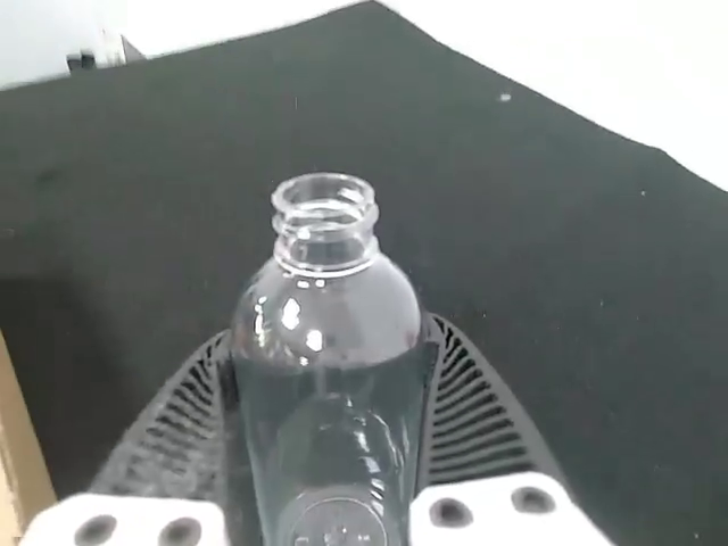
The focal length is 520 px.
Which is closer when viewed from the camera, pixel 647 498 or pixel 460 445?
pixel 460 445

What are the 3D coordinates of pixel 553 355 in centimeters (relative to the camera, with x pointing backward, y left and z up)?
(-23.4, -8.9, -3.9)

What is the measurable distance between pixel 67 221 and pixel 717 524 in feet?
1.06

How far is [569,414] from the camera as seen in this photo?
214 mm

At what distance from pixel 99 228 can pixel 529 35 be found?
0.36m

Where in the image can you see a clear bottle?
(324, 375)

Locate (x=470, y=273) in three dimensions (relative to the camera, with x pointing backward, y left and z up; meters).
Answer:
(-0.268, -0.059, -0.002)

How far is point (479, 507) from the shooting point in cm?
7.5

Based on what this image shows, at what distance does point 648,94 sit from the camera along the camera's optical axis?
0.38m

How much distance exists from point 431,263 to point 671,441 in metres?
0.13

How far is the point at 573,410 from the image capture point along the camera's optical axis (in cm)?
21.5

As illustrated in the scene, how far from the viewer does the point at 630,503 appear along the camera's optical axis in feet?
0.63

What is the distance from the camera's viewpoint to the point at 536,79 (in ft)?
1.39

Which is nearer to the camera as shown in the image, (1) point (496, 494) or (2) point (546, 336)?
(1) point (496, 494)

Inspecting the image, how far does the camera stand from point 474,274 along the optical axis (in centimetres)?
26.8

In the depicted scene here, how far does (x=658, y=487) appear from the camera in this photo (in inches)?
7.73

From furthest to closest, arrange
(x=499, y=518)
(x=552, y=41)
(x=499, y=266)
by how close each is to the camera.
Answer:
(x=552, y=41)
(x=499, y=266)
(x=499, y=518)
